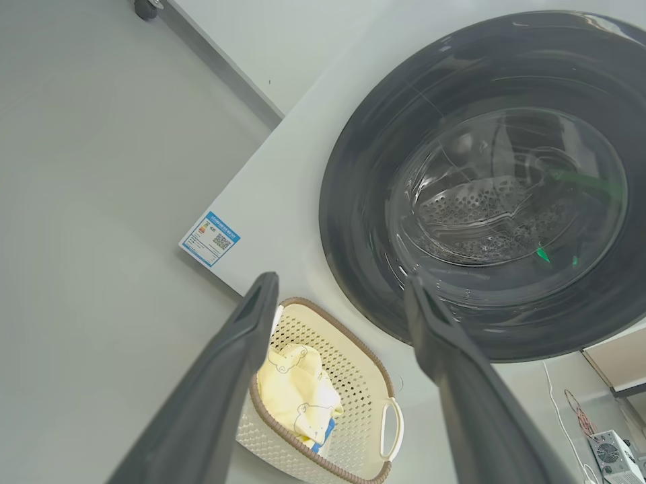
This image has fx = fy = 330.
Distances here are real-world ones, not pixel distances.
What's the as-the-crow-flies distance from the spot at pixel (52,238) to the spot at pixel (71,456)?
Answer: 292 mm
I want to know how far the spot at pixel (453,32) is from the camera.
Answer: 327 mm
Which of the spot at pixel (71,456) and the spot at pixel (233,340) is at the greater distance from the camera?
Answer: the spot at pixel (71,456)
